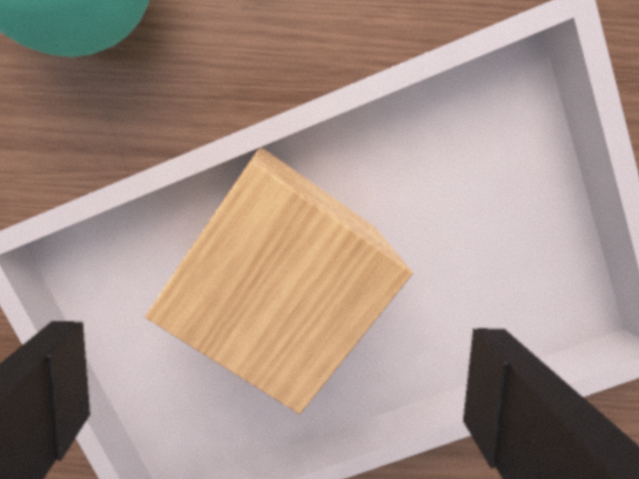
How far is pixel <109, 448> from where the picture was taken?
Approximately 7.4 inches.
From the camera, how far is the cube at pixel <280, 284>?
I'd estimate 5.2 inches.
How far from the camera would you say the tray at pixel <451, 193> is?
It's roughly 7.3 inches from the lens.
In terms of distance from the camera, by what margin does pixel <453, 402> exceed pixel <313, 61>?
Just about 1.2 inches.
Which is nearer to us in this shot, pixel <596, 17> or pixel <119, 315>?
Pixel <596, 17> is closest.
Estimate the camera's range to pixel <608, 3>.
That's 6.9 inches.
What's the distance from my viewpoint to pixel <185, 147>?
About 6.9 inches from the camera.
